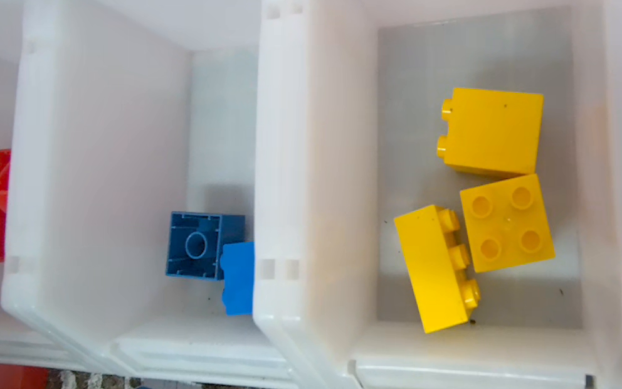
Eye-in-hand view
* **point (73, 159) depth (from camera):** 22.1 cm
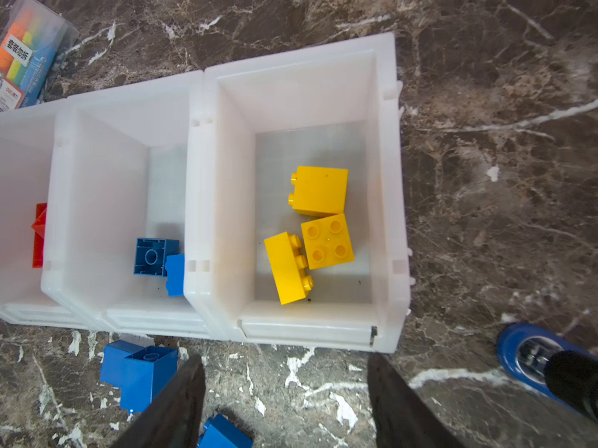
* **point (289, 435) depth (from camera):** 20.9 cm
